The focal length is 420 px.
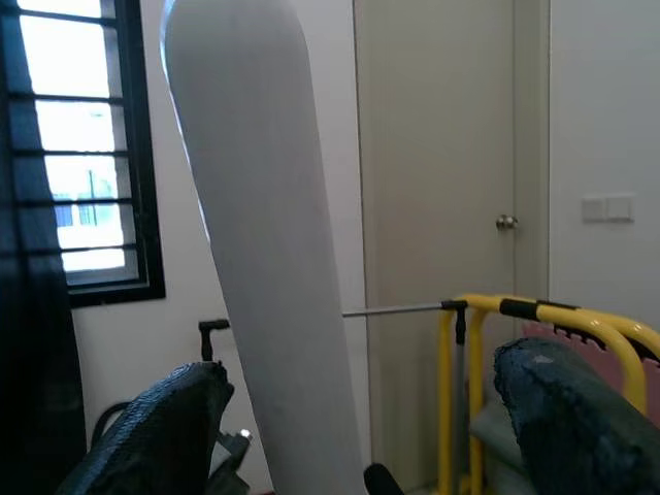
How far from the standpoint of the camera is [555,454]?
0.238 feet

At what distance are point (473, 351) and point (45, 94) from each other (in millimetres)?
1225

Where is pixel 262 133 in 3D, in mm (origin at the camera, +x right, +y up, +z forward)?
(-12, 19, 73)

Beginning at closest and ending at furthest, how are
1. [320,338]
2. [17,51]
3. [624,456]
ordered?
1. [624,456]
2. [320,338]
3. [17,51]

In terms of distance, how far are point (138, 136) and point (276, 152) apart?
1.059 metres

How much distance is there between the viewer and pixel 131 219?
3.464ft

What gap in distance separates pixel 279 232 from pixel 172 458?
0.144 feet

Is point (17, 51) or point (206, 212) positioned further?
point (17, 51)

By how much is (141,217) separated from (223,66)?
1.066m

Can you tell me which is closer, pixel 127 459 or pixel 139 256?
pixel 127 459

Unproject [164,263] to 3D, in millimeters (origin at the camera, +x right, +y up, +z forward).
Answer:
(-432, -57, 1063)

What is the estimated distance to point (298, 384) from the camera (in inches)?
3.24

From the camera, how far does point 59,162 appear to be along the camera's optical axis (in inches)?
38.63

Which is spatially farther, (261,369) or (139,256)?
(139,256)

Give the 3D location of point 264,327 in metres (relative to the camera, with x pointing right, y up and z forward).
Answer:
(-0.013, -0.017, 0.081)

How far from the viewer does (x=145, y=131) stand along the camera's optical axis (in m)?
1.008

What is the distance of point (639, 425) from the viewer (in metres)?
0.064

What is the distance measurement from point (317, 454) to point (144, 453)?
4.3cm

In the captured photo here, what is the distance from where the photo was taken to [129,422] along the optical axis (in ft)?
0.235

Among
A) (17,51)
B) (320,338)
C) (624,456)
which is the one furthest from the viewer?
(17,51)

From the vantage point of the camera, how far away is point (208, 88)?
6.5cm

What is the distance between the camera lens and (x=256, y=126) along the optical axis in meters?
0.073

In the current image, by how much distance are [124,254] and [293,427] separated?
1.096 m
